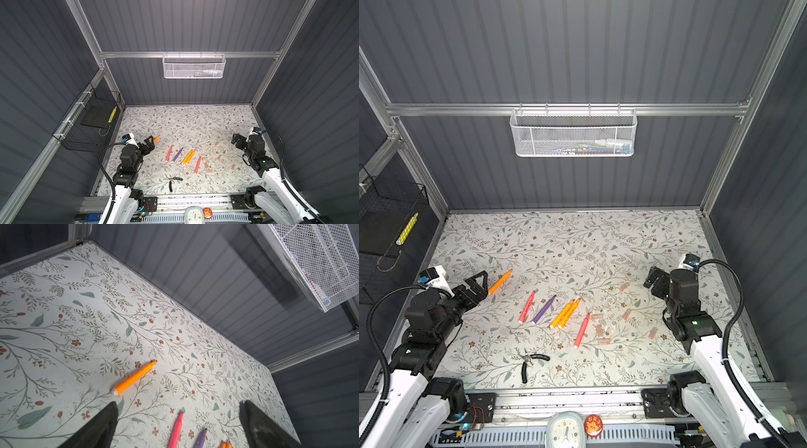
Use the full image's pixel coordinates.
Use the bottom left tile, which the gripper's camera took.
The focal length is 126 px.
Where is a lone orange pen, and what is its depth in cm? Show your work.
Location: (133, 378)
Edge pixels: (113, 394), (155, 360)
Size in the image = √((155 - 113)² + (394 - 360)²) = 54 px
True size ≈ 11.6 cm
Depth = focal length × true size / size in the image = 126 × 11.6 / 54 = 27.1 cm
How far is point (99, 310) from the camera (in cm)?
31.4
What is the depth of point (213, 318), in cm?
65.7
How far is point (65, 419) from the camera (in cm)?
18.8
